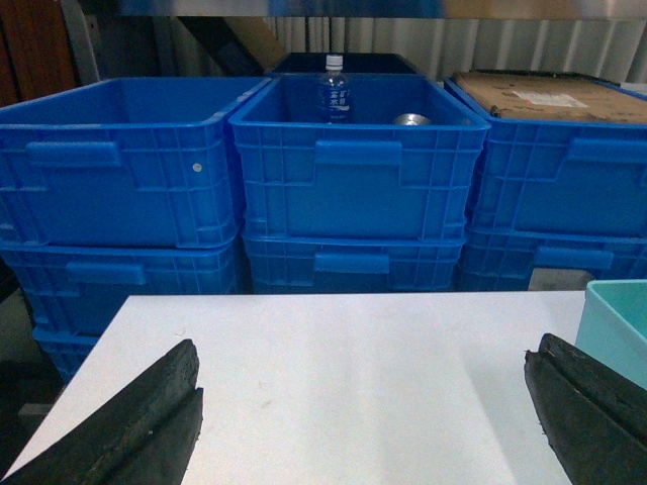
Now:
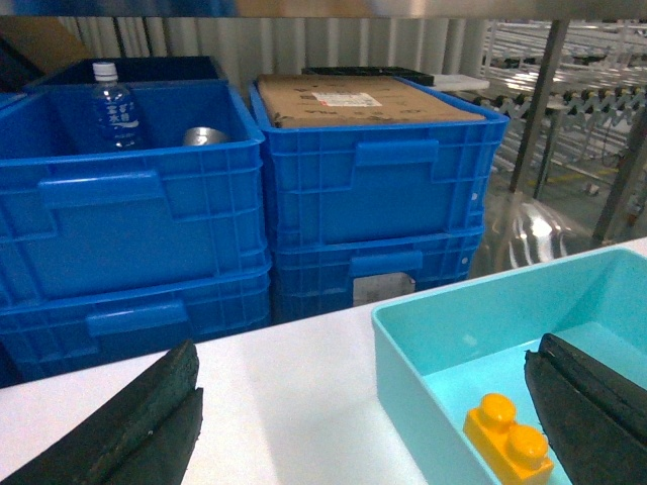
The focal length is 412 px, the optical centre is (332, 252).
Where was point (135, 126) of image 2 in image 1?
[347, 110]
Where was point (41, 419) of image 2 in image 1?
[287, 322]
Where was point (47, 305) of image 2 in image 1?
[289, 240]
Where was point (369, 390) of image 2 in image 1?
hidden
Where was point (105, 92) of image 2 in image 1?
[330, 79]
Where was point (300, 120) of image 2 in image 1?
[518, 113]
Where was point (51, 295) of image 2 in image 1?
[293, 233]
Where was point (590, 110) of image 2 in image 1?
out of view
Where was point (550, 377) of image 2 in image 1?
on the gripper
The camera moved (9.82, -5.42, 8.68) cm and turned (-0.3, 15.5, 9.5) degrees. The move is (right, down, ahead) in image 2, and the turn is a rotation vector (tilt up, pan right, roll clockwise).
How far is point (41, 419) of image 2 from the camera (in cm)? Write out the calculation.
In image 1: (287, 322)
Lens distortion: small
Corrected for the turn = (287, 322) rotated by (0.3, -15.5, -9.5) degrees = (182, 341)
Parallax in x = 182 - 41 = 141 px
Pixels from centre = 182 - 332 = -150 px
Depth = (focal length * move right - pixels from centre * move ahead) / parallax = (412 * 9.82 - (-150) * 8.68) / 141 = (4045.84 - (-1302)) / 141 = 5347.84 / 141 = 37.9 cm
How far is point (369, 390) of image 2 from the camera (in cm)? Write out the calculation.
In image 1: hidden, so can't triangulate
Estimated depth: about 40.2 cm
